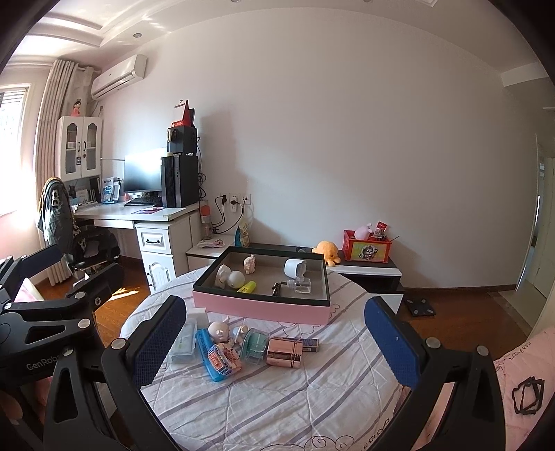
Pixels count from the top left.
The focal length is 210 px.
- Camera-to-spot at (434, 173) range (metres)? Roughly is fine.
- 1.3 m
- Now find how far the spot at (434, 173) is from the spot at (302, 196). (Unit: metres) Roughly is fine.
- 1.2 m
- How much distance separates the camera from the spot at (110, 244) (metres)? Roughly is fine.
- 1.5 m
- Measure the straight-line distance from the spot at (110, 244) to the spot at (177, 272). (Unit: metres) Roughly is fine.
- 0.9 m
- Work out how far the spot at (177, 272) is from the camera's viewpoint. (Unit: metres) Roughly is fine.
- 1.3 m
